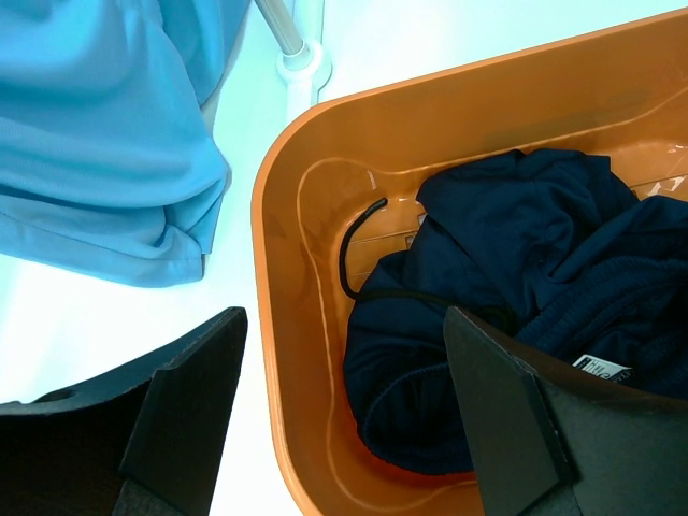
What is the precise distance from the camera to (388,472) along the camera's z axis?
11.43 inches

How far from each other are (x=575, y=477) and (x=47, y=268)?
58.3cm

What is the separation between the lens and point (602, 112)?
1.058 ft

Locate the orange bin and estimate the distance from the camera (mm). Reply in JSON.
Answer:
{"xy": [274, 215], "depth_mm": 282}

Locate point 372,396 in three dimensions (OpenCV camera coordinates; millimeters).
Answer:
(17, 94, 297)

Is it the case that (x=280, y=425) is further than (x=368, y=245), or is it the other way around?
(x=368, y=245)

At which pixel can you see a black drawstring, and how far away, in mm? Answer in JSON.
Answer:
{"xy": [343, 261], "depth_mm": 393}

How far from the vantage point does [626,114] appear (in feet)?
1.076

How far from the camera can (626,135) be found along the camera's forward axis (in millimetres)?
354

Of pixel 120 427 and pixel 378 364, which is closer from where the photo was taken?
pixel 120 427

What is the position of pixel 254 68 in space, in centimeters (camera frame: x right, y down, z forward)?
(-11.3, -23.4, 50.4)

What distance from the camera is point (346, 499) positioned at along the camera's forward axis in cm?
24.2

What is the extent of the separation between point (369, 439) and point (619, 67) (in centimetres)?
29.7

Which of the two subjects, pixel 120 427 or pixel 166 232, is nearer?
pixel 120 427

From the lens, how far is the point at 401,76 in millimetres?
461

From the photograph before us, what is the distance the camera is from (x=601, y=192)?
32.4 cm

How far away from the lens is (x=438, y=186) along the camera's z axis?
0.341 metres

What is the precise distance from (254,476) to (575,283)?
322mm

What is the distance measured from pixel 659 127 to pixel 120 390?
423 millimetres
